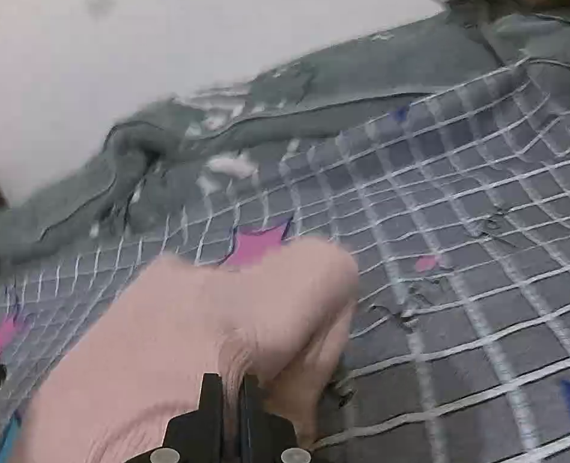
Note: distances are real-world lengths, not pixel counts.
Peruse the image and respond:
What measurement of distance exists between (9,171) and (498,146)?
4.585ft

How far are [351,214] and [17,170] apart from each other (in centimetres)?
120.4

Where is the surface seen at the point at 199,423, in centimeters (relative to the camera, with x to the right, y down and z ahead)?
(-2.2, 5.1, 8.7)

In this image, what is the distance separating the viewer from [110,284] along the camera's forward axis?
0.491 meters

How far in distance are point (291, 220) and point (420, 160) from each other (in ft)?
0.590

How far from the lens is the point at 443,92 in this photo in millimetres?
403

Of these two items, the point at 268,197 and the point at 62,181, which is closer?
the point at 268,197

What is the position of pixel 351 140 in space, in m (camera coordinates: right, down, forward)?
(0.083, -0.113, 0.448)

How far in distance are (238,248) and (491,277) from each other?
0.287 m

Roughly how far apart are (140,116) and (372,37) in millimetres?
490

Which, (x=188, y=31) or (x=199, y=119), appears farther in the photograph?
(x=188, y=31)

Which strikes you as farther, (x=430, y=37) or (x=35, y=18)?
(x=35, y=18)

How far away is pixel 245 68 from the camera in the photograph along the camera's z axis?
0.836 meters

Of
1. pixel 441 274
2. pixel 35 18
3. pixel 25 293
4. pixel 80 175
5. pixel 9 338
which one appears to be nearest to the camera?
pixel 441 274

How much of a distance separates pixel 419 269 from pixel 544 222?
0.438 feet

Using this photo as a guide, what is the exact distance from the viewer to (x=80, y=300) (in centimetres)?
47.6

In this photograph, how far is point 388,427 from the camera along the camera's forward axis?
0.151 meters

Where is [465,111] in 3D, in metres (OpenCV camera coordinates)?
(0.221, -0.152, 0.399)

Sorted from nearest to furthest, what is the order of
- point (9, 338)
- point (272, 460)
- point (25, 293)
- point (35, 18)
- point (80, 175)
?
point (272, 460) → point (9, 338) → point (25, 293) → point (80, 175) → point (35, 18)

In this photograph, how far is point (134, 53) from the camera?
84.1 centimetres

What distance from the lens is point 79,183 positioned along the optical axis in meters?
0.646

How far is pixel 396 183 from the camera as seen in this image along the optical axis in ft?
1.389

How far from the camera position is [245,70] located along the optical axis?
2.756 feet
